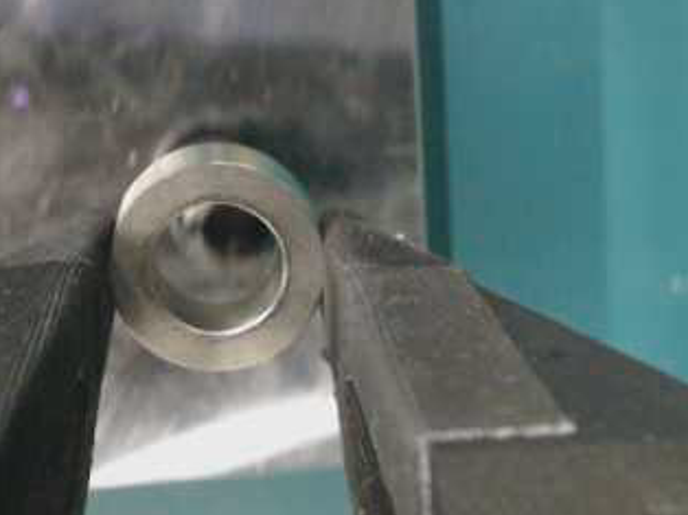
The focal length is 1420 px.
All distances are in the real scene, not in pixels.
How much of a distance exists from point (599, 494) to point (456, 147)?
17.4 cm

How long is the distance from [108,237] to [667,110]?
5.59 inches

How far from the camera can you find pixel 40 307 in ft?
0.385

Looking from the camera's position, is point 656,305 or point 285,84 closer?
point 285,84

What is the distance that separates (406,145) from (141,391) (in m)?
0.058

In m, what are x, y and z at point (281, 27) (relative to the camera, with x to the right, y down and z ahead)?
(-0.010, -0.036, 0.221)

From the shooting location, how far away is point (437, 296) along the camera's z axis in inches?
4.77

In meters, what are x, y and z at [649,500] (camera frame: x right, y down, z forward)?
(0.018, 0.014, 0.084)

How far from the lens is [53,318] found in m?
0.117

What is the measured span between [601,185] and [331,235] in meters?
0.124

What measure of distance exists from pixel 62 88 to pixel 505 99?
3.20 inches

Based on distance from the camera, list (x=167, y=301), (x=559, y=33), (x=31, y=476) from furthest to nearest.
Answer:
(x=559, y=33)
(x=167, y=301)
(x=31, y=476)

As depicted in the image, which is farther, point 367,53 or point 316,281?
point 367,53

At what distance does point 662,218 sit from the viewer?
0.264 metres

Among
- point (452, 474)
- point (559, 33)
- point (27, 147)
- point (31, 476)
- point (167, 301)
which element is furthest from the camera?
point (559, 33)

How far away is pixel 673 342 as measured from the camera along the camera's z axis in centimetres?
27.0

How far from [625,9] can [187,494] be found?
0.386ft

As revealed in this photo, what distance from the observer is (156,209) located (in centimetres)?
15.5

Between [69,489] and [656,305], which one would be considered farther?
[656,305]

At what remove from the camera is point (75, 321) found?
0.126m

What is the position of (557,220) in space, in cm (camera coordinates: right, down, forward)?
(3.8, -0.7, 26.1)

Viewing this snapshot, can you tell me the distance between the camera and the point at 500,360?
0.106 m

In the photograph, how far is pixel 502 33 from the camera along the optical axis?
0.829ft
